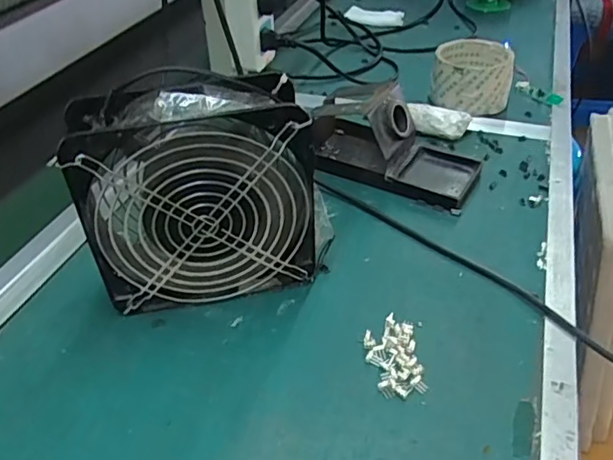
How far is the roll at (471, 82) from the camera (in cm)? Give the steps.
Endpoints: (431, 77), (513, 77)
Actual span ~ 9.2 cm
Span in pixels = 513 - 431 = 82 px
Focal length ~ 550 px
Depth = focal length * actual span / span in pixels = 550 * 9.2 / 82 = 61.7 cm
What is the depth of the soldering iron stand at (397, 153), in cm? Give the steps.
Endpoints: (312, 110), (482, 162)
Actual span ~ 16.6 cm
Span in pixels = sqrt((482 - 312)**2 + (162 - 110)**2) = 178 px
Depth = focal length * actual span / span in pixels = 550 * 16.6 / 178 = 51.3 cm
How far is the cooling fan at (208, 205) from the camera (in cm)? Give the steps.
Endpoints: (49, 163), (315, 161)
Actual span ~ 18.4 cm
Span in pixels = sqrt((315 - 49)**2 + (163 - 161)**2) = 266 px
Depth = focal length * actual span / span in pixels = 550 * 18.4 / 266 = 38.0 cm
